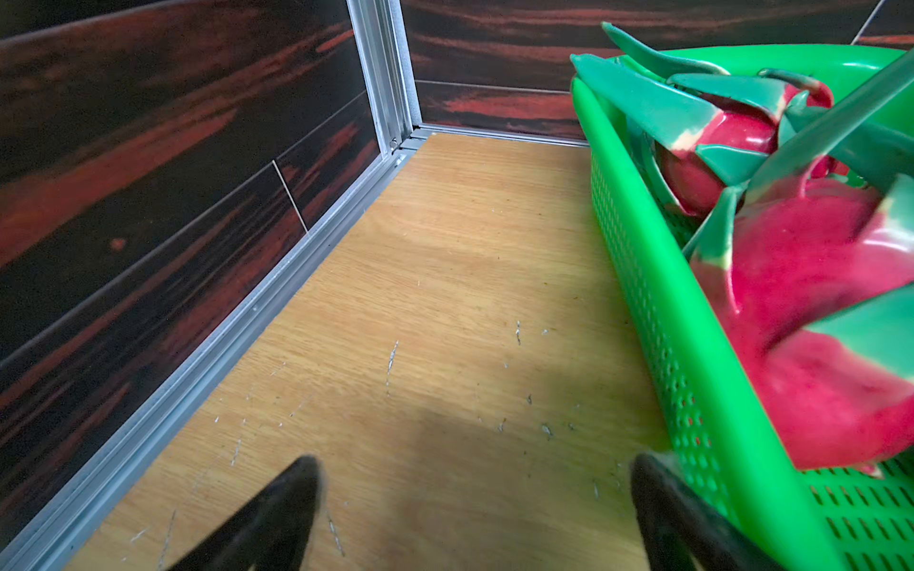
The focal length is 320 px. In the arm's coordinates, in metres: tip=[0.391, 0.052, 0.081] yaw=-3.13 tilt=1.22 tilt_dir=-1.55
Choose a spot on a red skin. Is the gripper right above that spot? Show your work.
Red skin: pixel (839, 409)
Spot straight below the gripper: (473, 521)
Error right in the image ≈ 0.119 m
Error up in the image ≈ 0.015 m
Image right, in the arm's axes = (cos(yaw), sin(yaw)) = (cos(-3.13), sin(-3.13)) = (-1.000, -0.012)
Image up, in the arm's axes = (-sin(yaw), cos(yaw)) = (0.012, -1.000)
Move = error right × image right + error up × image up = 0.119 × (-1.000, -0.012) + 0.015 × (0.012, -1.000) = (-0.119, -0.016) m
New position = tip + move = (0.391, 0.052) + (-0.119, -0.016) = (0.272, 0.036) m
Distance to move = √((-0.119)² + (-0.016)²) = 0.120 m
Lined up (within 0.02 m)? 0.120 ≥ 0.02, so no
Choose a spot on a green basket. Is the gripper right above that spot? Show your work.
Green basket: pixel (769, 502)
Spot straight below the gripper: (473, 521)
Error right in the image ≈ 0.064 m
Error up in the image ≈ -0.014 m, ignoring height (the point only appears above the landing spot because of the viewpoint)
Image right, in the arm's axes = (cos(yaw), sin(yaw)) = (cos(-3.13), sin(-3.13)) = (-1.000, -0.012)
Image up, in the arm's axes = (-sin(yaw), cos(yaw)) = (0.012, -1.000)
Move = error right × image right + error up × image up = 0.064 × (-1.000, -0.012) + (-0.014) × (0.012, -1.000) = (-0.064, 0.013) m
New position = tip + move = (0.391, 0.052) + (-0.064, 0.013) = (0.327, 0.065) m
Distance to move = √((-0.064)² + 0.013²) = 0.065 m
Lined up (within 0.02 m)? 0.065 ≥ 0.02, so no
